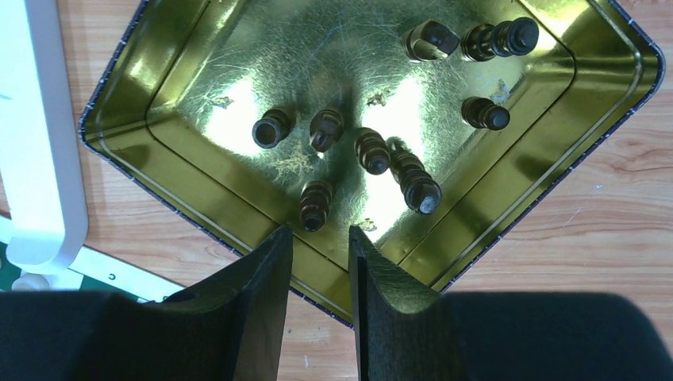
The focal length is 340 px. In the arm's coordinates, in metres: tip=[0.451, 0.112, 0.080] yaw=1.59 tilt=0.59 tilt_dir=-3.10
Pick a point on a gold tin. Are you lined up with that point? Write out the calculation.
Gold tin: at (159, 96)
Where the gripper would land: (321, 219)
Error right in the image ≈ -0.087 m
Error up in the image ≈ 0.057 m
Image right, in the arm's axes = (cos(yaw), sin(yaw)) = (cos(1.59), sin(1.59)) = (-0.019, 1.000)
Image up, in the arm's axes = (-sin(yaw), cos(yaw)) = (-1.000, -0.019)
Move = error right × image right + error up × image up = -0.087 × (-0.019, 1.000) + 0.057 × (-1.000, -0.019) = (-0.055, -0.088) m
Goal = tip + move = (0.451, 0.112) + (-0.055, -0.088) = (0.396, 0.024) m
Length of the move = √((-0.055)² + (-0.088)²) = 0.104 m
Lined up (within 0.02 m)? 0.104 ≥ 0.02, so no
